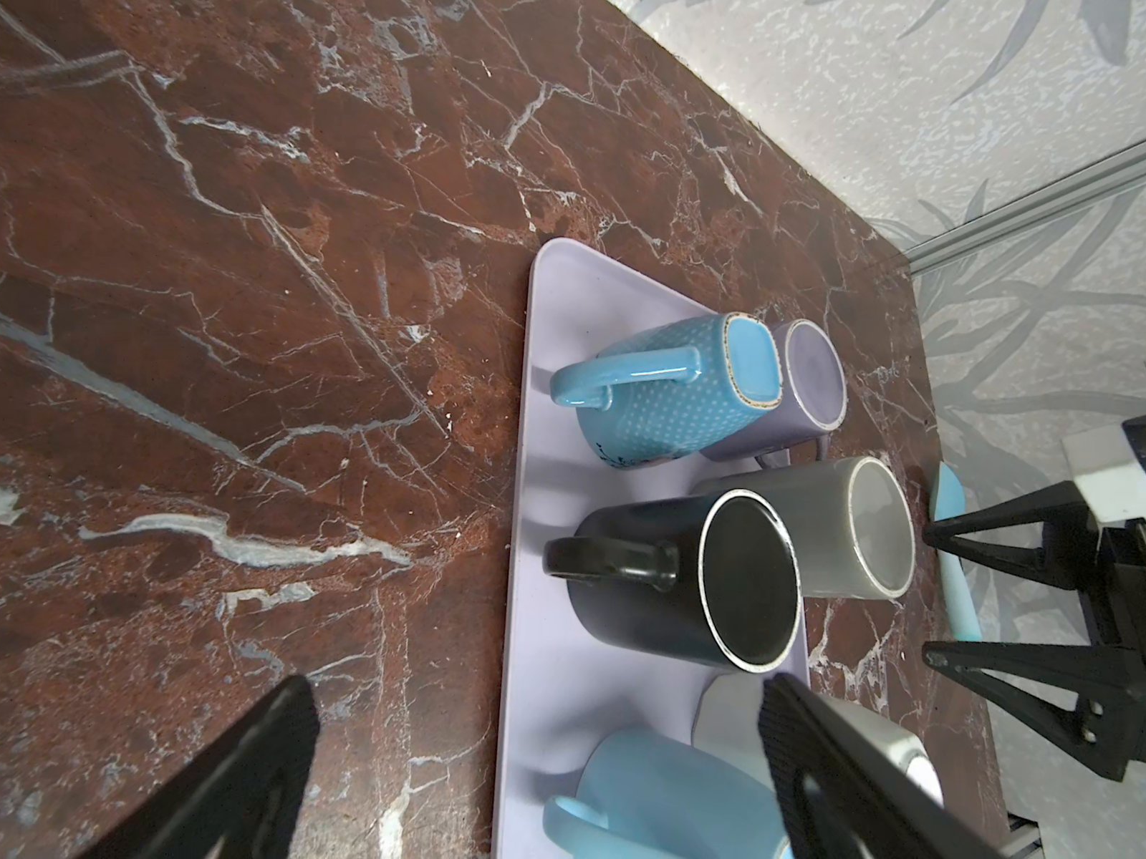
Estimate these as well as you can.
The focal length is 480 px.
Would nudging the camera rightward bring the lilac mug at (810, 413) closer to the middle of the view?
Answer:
yes
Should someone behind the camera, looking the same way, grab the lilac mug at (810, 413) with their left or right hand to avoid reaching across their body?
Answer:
right
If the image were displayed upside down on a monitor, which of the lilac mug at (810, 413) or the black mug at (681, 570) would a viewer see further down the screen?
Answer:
the lilac mug
